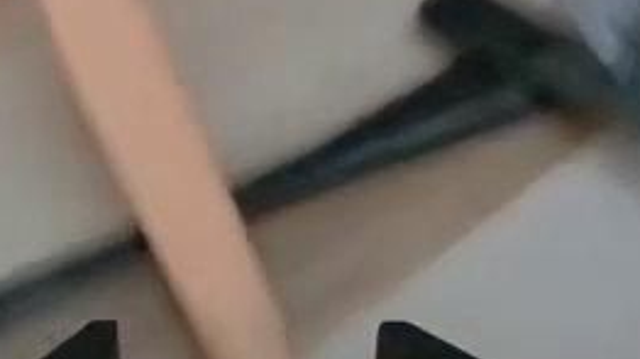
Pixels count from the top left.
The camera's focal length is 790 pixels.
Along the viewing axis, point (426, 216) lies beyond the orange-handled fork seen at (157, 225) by 2.8 cm.
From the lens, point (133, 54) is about 12.9 cm away.
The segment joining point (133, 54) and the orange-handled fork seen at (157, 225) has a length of 3.1 cm.
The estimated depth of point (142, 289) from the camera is 12.8 cm.
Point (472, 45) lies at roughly 16.3 cm from the camera.
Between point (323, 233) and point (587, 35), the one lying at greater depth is point (587, 35).
